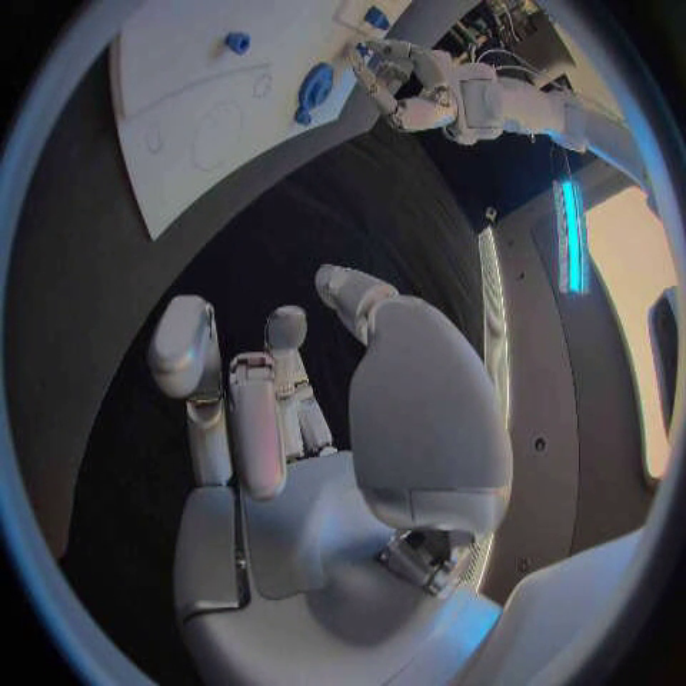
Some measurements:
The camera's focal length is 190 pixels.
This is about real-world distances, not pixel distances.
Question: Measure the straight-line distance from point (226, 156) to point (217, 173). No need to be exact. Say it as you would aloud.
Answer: Nineteen millimetres

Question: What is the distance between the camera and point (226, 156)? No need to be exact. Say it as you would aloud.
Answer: One hundred fifty-six millimetres

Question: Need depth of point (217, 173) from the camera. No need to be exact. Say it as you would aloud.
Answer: One hundred sixty-four millimetres

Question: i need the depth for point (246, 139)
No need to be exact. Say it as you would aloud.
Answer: One hundred sixty-three millimetres

